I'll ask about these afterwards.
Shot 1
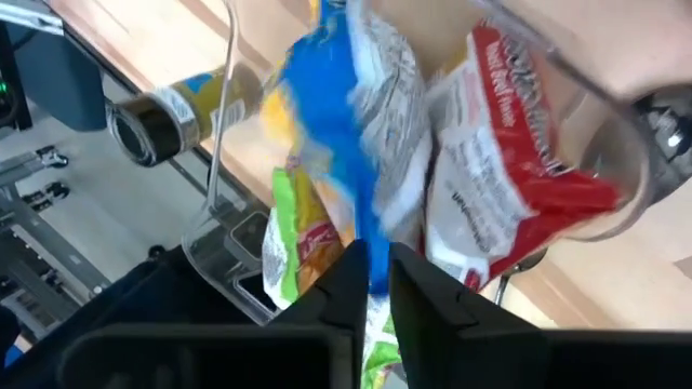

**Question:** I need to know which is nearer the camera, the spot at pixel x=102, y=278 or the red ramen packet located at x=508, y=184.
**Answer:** The red ramen packet located at x=508, y=184

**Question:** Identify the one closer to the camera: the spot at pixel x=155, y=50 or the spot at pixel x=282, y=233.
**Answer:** The spot at pixel x=282, y=233

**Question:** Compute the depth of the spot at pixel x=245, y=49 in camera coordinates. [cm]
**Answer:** 27.2 cm

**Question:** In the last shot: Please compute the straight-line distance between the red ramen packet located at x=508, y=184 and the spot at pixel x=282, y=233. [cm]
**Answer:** 11.1 cm

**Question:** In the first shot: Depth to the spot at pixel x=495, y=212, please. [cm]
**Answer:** 11.2 cm

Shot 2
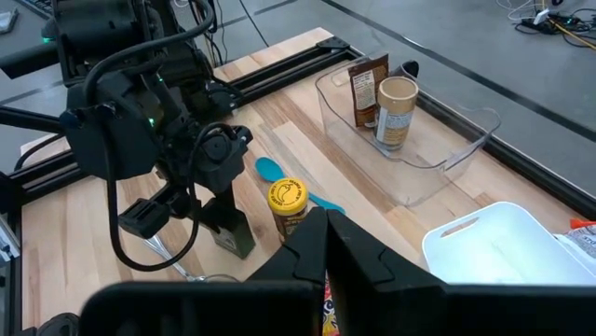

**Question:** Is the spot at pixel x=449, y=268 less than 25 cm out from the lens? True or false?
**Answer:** False

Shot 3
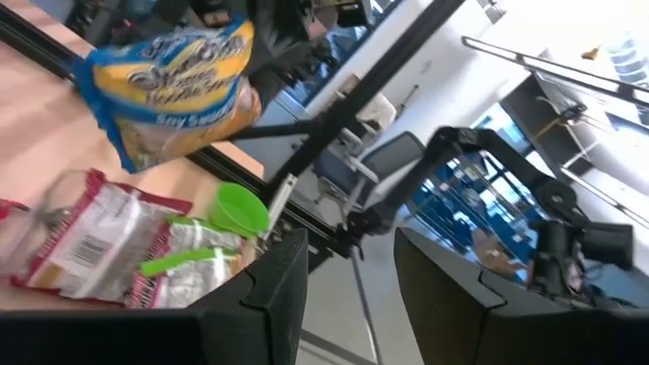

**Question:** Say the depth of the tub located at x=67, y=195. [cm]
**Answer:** 40.6 cm

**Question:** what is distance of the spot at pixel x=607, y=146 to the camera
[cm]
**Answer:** 441.0 cm

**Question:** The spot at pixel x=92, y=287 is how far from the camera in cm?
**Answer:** 32.7 cm

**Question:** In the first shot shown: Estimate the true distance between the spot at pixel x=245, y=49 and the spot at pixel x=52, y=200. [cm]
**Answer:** 367.0 cm

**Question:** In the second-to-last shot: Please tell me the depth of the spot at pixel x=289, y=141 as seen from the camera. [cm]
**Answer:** 57.5 cm

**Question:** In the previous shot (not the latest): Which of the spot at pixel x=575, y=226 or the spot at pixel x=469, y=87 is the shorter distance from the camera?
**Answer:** The spot at pixel x=575, y=226

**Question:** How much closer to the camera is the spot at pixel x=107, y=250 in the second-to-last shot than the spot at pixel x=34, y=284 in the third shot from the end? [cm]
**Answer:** 229.9 cm

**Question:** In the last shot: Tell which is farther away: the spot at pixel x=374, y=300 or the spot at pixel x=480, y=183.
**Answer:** The spot at pixel x=480, y=183

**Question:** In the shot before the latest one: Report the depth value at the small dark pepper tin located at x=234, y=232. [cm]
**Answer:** 37.6 cm

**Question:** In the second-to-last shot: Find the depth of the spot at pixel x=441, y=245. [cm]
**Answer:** 37.3 cm

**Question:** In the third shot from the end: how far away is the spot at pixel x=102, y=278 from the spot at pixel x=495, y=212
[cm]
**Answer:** 399.0 cm

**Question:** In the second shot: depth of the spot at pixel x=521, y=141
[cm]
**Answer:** 171.5 cm

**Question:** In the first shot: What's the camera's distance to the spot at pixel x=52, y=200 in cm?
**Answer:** 299.6 cm

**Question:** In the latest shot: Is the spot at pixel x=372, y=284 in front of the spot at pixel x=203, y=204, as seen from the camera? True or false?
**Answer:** False

